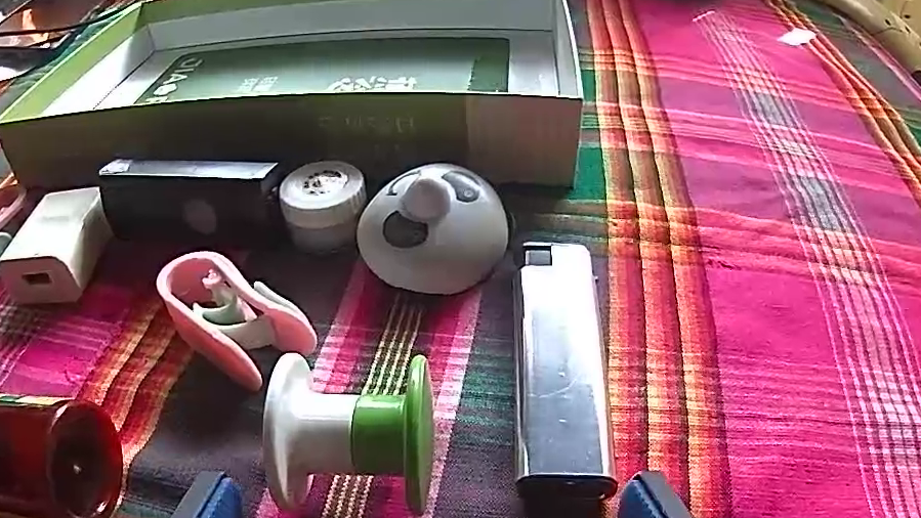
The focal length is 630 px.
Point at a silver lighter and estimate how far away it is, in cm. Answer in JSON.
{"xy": [562, 443], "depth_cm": 13.1}
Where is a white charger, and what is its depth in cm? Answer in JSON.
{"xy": [50, 258], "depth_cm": 17.5}
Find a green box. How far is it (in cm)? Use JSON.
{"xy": [386, 74], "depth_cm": 27.7}
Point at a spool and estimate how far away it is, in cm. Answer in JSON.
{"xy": [312, 434], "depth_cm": 12.1}
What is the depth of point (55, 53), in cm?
36.7
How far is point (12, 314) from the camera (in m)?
0.186
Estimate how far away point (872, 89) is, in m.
0.274
